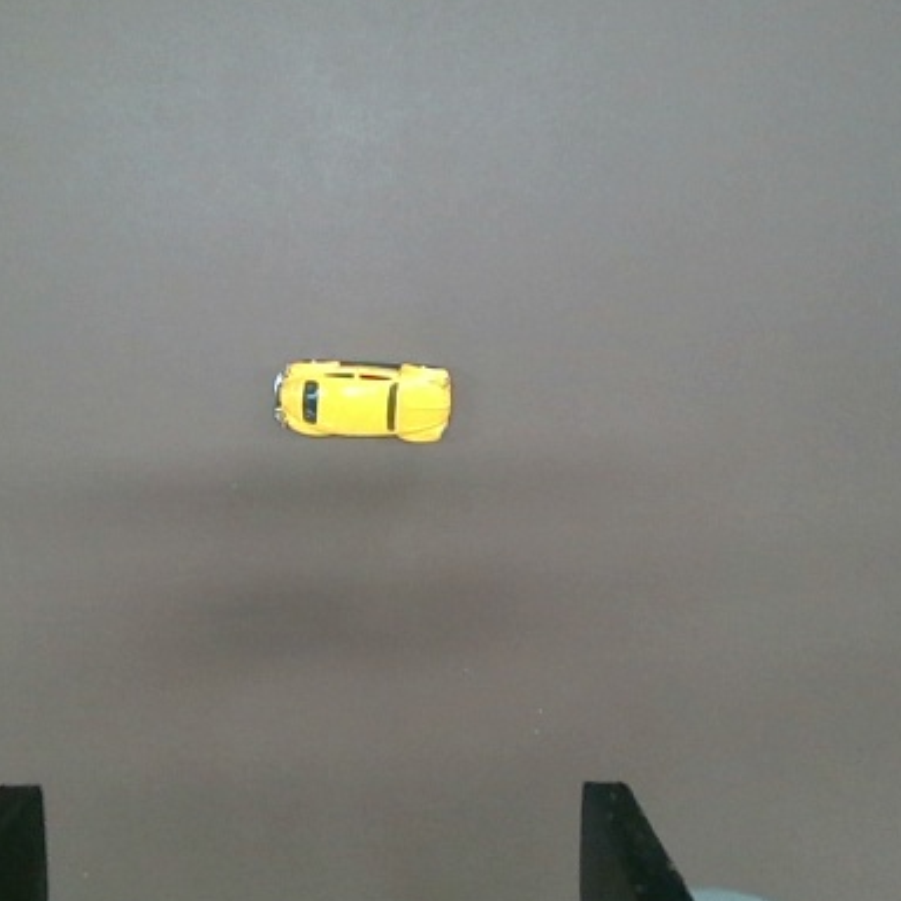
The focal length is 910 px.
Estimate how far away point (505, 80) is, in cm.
54.8
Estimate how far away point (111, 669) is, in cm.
61.3
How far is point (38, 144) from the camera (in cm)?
54.5
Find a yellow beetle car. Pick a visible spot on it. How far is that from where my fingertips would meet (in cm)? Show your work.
Where the fingertips would meet: at (316, 797), depth ≈ 16.4 cm
Yellow beetle car: at (327, 397), depth ≈ 55.3 cm
Ahead = object depth - fingertip depth = 55.3 - 16.4 = 38.9 cm
Right of the fingertips ≈ -1.8 cm
Down from the fingertips ≈ -9.6 cm
Straight-line distance = √(ahead² + right² + down²) = √(38.9² + (-1.8)² + (-9.6)²) = 40.1 cm
